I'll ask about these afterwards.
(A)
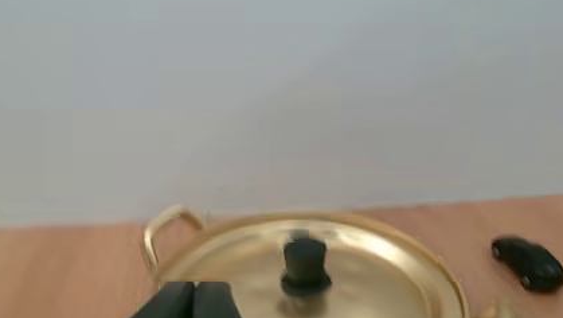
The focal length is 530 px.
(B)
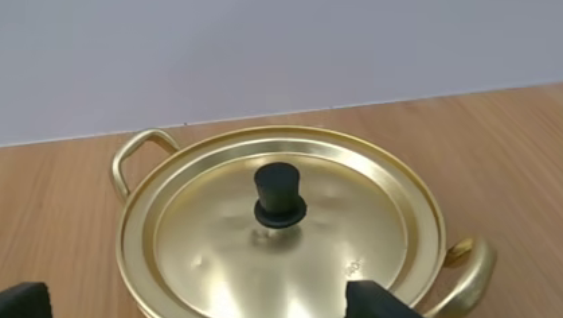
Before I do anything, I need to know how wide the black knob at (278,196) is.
0.021 m
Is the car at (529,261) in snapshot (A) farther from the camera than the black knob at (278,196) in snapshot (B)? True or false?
true
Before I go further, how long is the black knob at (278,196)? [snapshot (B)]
0.033 m
